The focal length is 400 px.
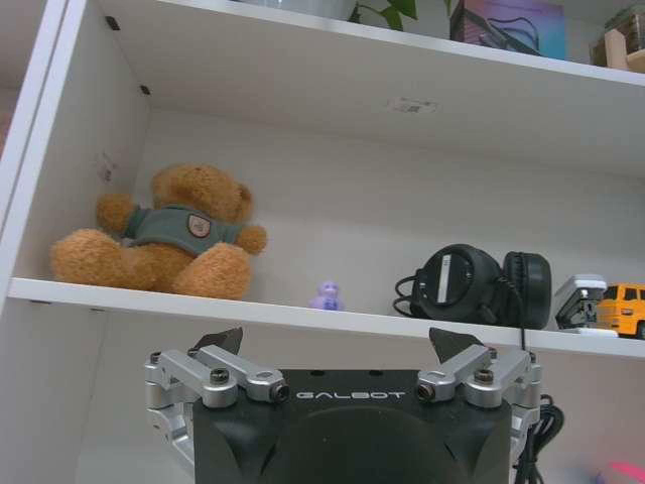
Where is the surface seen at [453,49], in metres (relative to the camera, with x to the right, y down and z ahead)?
(0.167, -0.241, 0.483)

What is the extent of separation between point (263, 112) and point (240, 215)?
0.590 ft

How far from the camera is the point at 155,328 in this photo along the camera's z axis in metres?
0.594

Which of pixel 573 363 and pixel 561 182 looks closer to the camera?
pixel 573 363

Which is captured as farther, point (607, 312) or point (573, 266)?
point (573, 266)

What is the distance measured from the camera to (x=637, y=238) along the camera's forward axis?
2.387 ft

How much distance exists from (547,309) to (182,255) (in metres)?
0.439

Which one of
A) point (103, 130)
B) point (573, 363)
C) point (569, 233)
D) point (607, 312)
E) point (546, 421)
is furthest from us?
point (569, 233)

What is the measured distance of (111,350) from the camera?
0.581m

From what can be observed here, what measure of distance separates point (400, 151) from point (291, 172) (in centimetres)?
20.1

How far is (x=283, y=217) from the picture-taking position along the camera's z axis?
65.5 centimetres

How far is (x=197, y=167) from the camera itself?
1.763 ft

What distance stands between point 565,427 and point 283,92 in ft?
2.288

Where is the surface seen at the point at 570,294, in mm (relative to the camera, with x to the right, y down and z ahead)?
(338, 66, 522)

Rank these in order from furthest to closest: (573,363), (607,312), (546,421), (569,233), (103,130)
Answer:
(569,233) → (573,363) → (607,312) → (103,130) → (546,421)

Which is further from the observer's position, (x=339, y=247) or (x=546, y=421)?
(x=339, y=247)

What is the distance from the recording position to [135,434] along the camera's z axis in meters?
0.560

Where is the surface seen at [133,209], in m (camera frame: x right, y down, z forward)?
(-0.247, -0.048, 0.530)

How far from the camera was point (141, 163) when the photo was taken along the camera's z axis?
0.645 m

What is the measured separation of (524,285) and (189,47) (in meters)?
0.512

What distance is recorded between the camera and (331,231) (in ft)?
2.167

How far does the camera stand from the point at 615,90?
519mm

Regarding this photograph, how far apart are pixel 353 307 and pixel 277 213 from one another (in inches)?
7.76
